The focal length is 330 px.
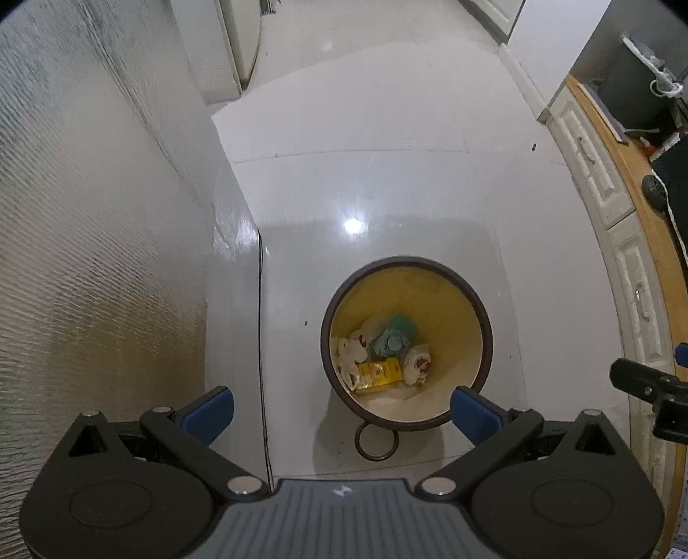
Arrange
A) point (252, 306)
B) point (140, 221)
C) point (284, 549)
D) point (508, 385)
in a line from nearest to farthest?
point (284, 549) < point (140, 221) < point (252, 306) < point (508, 385)

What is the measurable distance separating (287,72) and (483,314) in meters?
1.031

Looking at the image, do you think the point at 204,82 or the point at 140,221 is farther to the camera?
the point at 204,82

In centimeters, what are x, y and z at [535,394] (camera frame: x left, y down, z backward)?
(-46.2, 26.4, -66.0)

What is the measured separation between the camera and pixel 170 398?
23.3 cm

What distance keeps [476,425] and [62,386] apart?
194mm

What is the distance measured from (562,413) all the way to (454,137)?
0.830m

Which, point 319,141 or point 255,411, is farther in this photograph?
point 319,141

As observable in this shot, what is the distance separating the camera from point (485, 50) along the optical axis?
44.13 inches

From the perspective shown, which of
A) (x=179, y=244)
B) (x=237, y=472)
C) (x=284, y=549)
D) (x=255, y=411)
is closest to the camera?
(x=284, y=549)

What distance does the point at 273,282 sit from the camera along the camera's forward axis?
2.394ft

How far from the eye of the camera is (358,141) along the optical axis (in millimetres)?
875

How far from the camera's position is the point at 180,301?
277 millimetres

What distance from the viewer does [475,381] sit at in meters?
0.430

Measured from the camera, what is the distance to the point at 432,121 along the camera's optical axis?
0.918m

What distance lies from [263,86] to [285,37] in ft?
1.238

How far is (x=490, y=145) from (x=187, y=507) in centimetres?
109.1

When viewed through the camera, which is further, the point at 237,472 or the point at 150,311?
the point at 150,311

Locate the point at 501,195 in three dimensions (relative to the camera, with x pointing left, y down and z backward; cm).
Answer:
(-44.3, -24.6, -83.6)

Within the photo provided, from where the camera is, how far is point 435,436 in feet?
2.056

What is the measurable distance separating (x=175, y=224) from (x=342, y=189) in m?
0.590

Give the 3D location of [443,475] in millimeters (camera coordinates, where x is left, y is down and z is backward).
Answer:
(-21, 41, -58)

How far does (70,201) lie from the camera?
12.9 cm
